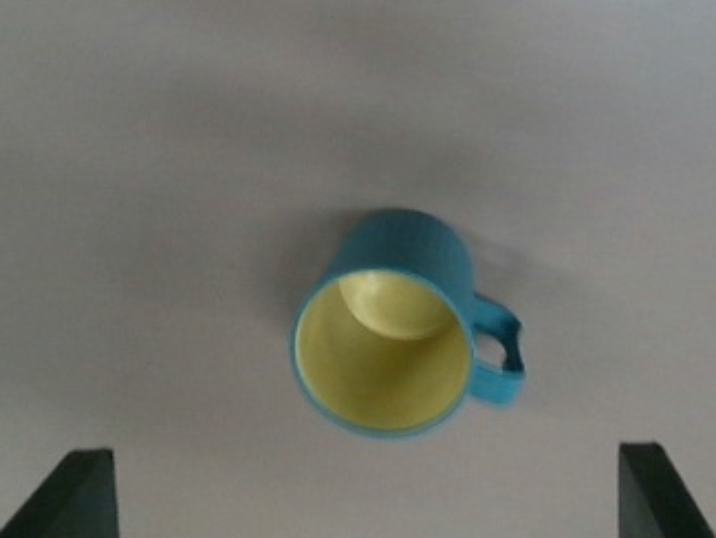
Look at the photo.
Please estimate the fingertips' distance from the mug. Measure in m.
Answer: 0.308
